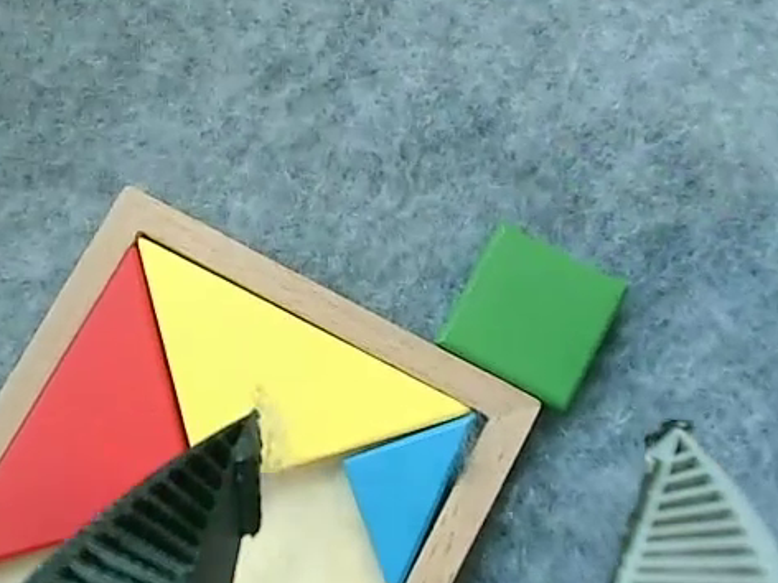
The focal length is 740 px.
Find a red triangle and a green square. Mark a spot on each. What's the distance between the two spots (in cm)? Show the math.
Red triangle: pixel (79, 445), depth ≈ 18.8 cm
Green square: pixel (533, 317), depth ≈ 18.4 cm
Offset across the image ≈ 11.8 cm
Depth offset = 18.8 - 18.4 = 0.4 cm
Total distance = sqrt(offset across the image^2 + depth offset^2) = sqrt(11.8^2 + 0.4^2) = 11.8 cm
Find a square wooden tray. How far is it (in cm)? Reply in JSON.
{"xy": [335, 300], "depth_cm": 19.2}
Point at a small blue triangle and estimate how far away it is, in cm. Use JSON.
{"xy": [409, 485], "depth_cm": 17.9}
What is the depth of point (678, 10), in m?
0.205
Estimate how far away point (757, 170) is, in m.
0.194
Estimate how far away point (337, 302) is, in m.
0.191
